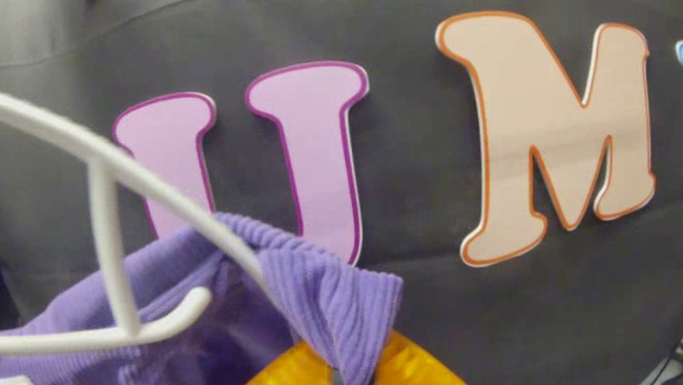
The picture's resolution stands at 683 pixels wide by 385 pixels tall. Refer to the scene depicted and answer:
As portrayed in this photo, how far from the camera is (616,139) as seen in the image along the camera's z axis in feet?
1.068

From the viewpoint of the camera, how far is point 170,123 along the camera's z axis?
345 millimetres

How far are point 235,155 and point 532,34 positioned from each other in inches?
14.76

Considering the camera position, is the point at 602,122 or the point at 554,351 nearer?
the point at 602,122

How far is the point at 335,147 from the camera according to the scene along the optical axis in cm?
34.0

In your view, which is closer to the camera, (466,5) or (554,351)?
(466,5)

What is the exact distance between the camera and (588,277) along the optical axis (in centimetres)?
36.6

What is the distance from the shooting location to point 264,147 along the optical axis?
0.345m

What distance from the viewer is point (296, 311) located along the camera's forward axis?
4.33 inches

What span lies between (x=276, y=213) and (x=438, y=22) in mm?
299

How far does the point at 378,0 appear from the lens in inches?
12.38

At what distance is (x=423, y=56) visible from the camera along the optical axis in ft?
1.062

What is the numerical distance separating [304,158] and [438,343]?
308mm

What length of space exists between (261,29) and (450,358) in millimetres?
514

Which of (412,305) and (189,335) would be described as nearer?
(189,335)

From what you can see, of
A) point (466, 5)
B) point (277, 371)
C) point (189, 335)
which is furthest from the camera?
point (466, 5)

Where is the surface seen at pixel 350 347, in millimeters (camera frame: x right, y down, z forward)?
(3, 59, 101)

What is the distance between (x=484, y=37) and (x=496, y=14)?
42 millimetres

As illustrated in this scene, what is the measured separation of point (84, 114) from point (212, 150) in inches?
8.46

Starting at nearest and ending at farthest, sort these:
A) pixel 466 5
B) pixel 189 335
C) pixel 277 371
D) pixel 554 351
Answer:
pixel 277 371, pixel 189 335, pixel 466 5, pixel 554 351

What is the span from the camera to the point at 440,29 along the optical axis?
303 millimetres

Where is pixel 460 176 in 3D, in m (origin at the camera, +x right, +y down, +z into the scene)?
(0.127, -0.019, 0.343)

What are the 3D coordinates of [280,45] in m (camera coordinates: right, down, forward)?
(-0.067, -0.178, 0.326)
